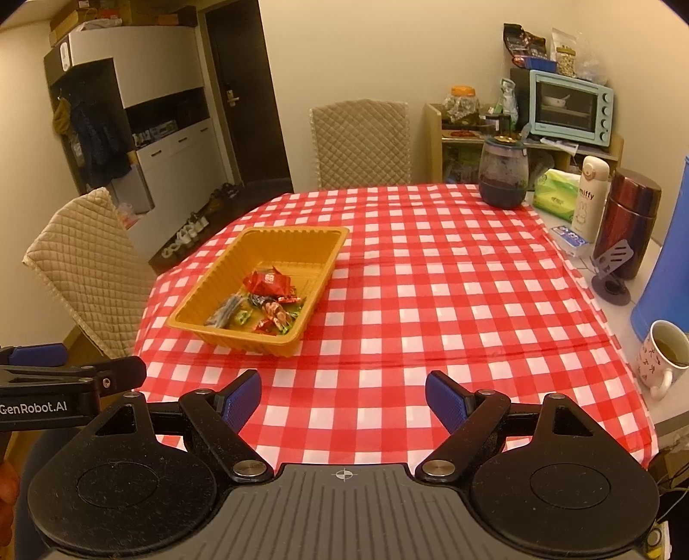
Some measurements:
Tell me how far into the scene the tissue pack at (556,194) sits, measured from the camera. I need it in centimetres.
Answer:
64.2 cm.
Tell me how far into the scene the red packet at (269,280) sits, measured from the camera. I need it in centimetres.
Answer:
49.8 cm.
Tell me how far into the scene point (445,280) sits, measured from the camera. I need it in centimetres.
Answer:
51.7 cm.
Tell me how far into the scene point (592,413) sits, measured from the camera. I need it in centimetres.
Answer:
28.9 cm.
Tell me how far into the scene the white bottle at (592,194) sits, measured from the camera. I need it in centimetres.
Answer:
49.3 cm.
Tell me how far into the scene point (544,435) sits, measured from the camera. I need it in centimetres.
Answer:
6.2 cm.
